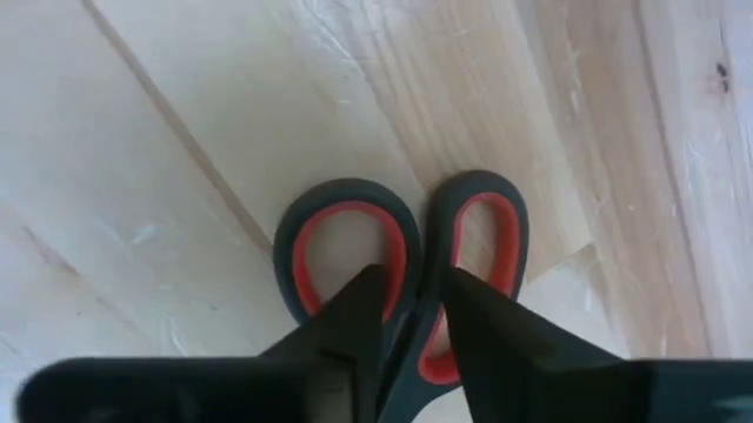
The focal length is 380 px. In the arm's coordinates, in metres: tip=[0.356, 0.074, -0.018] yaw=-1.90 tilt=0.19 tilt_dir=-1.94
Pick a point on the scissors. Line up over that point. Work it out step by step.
Scissors: at (405, 264)
Going straight down, the gripper lands at: (416, 279)
Error right in the picture ~ -0.005 m
Error up in the picture ~ 0.008 m
Picture right, in the arm's axes = (cos(yaw), sin(yaw)) = (cos(-1.90), sin(-1.90)) = (-0.323, -0.946)
Picture up, in the arm's axes = (-sin(yaw), cos(yaw)) = (0.946, -0.323)
Move = error right * picture right + error up * picture up = -0.005 * (-0.323, -0.946) + 0.008 * (0.946, -0.323) = (0.009, 0.002) m
Goal = tip + move = (0.356, 0.074) + (0.009, 0.002) = (0.365, 0.076) m
Distance to move = sqrt(0.009**2 + 0.002**2) = 0.009 m
Already lined up (within 0.02 m)? 0.009 < 0.02, so yes
